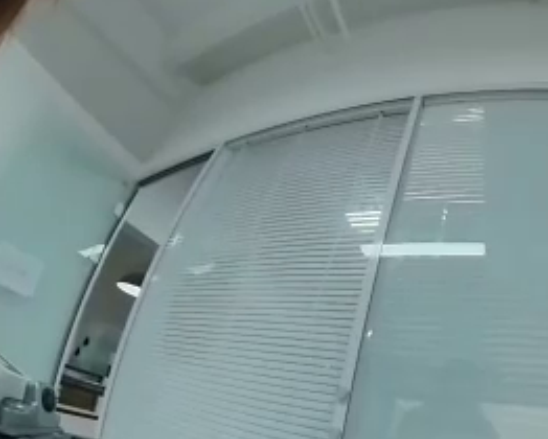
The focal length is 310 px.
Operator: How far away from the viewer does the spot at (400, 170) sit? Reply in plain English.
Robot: The distance between the lens and the spot at (400, 170) is 39.7 in.
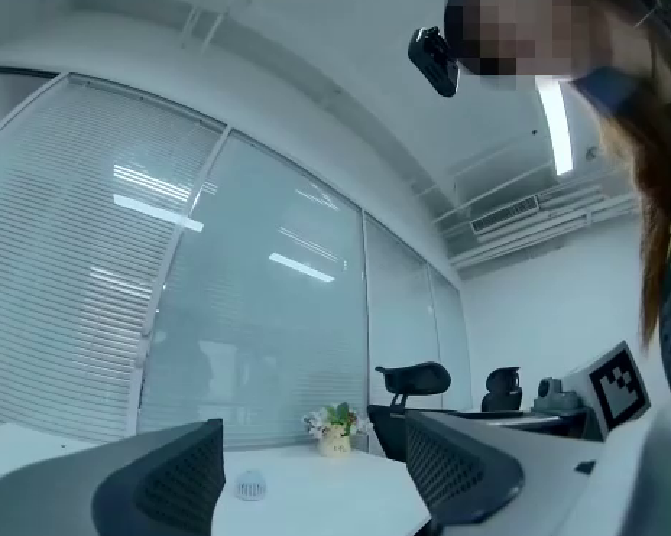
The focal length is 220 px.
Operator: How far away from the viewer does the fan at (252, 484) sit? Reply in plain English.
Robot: The distance between the lens and the fan at (252, 484) is 13.3 in.
